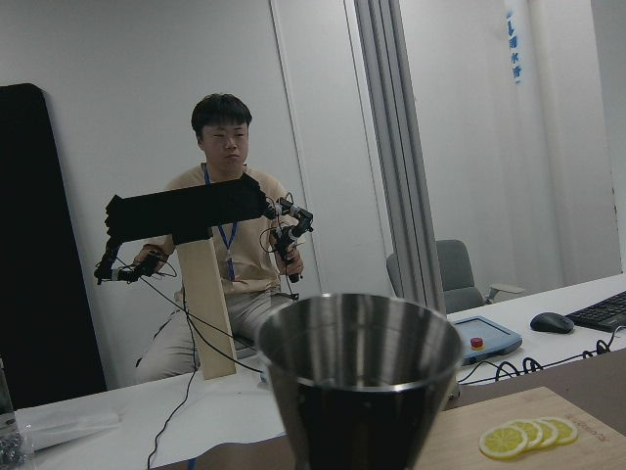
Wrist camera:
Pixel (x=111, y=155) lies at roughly 2.4 meters from the camera.
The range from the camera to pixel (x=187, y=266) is 1.3 meters.
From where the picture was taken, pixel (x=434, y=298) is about 0.7 meters away.
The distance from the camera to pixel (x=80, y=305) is 2.4 meters.
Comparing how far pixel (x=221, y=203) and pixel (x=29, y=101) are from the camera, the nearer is pixel (x=221, y=203).
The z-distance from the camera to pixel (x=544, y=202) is 2.6 meters.
